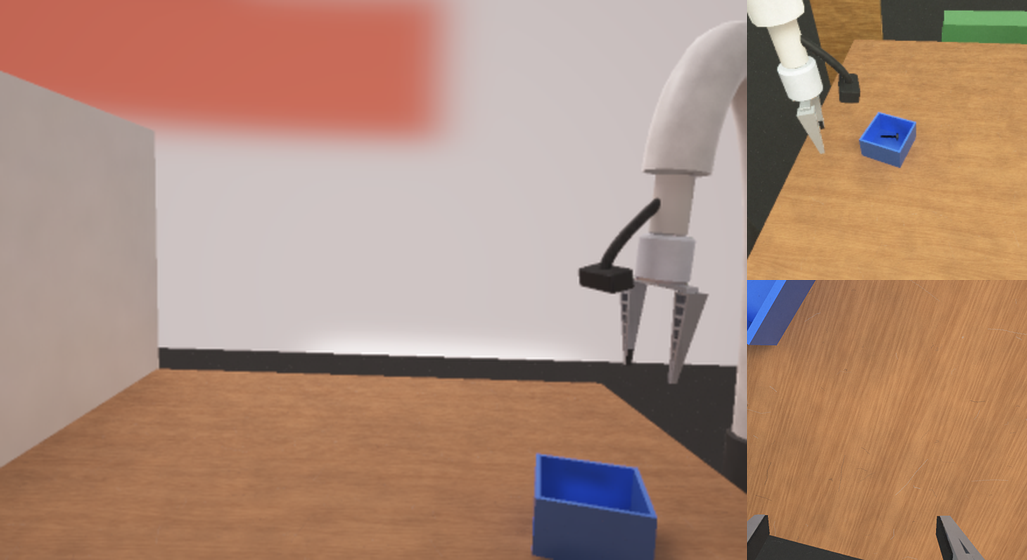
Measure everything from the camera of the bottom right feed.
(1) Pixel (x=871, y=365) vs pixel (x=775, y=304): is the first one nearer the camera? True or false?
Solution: False.
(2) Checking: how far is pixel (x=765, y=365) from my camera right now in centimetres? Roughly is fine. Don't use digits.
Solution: Twenty-four centimetres.
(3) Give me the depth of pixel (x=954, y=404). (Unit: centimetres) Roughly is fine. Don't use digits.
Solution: Twenty-six centimetres.
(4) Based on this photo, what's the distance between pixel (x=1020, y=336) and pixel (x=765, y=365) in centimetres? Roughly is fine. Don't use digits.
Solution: Twenty-one centimetres.
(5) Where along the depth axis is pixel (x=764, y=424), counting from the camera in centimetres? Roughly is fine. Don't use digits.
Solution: Twenty-six centimetres.
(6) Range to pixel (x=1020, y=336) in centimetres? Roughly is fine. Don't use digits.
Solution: Twenty-five centimetres.
